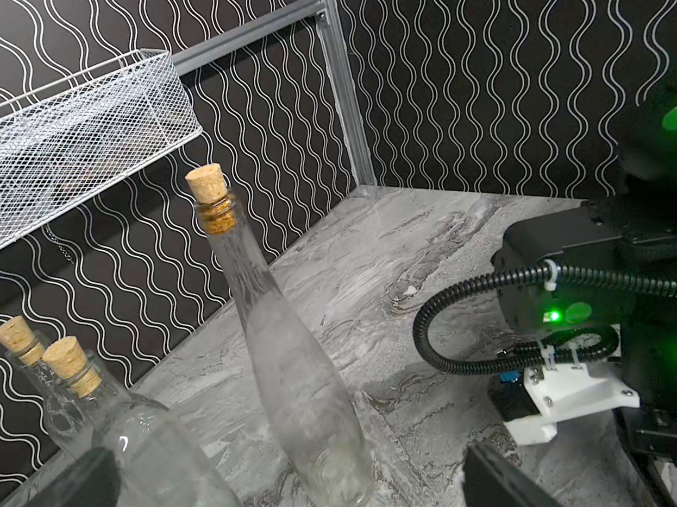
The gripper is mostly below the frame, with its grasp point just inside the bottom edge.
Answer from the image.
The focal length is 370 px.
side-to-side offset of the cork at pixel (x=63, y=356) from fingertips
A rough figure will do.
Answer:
left 15 cm
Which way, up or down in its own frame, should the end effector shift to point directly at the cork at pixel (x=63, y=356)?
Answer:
down
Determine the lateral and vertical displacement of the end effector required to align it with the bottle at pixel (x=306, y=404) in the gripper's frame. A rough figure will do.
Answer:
right 1 cm; down 13 cm
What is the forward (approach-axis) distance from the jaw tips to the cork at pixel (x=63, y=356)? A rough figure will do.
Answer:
12 cm
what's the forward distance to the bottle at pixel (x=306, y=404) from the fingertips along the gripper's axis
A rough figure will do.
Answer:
15 cm
